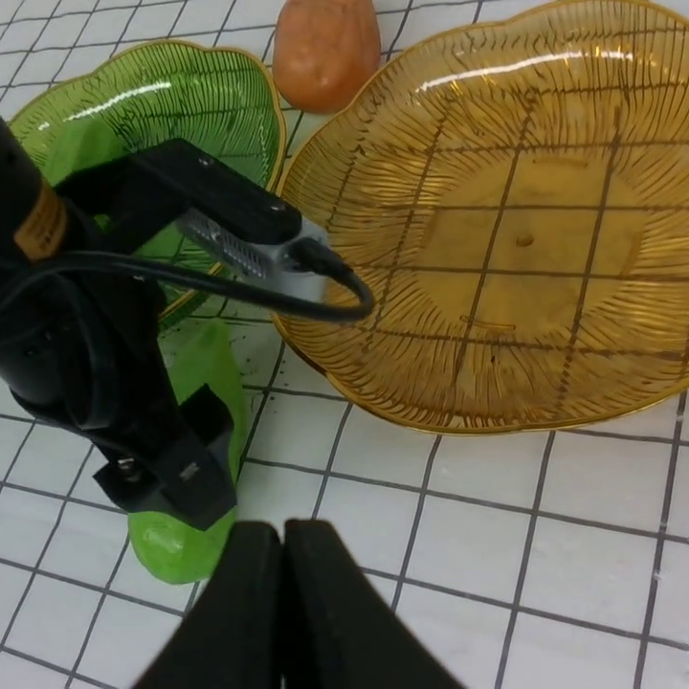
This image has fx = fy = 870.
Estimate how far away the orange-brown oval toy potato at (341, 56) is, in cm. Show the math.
True size: about 6.1 cm
Opposite edges: (274, 56), (379, 56)
Size in pixels = 379 - 274 = 105 px
Distance = focal length * true size / size in pixels = 870 * 6.1 / 105 = 50.5 cm
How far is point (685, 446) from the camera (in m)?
0.350
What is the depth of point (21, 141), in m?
0.606
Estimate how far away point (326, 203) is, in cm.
48.3
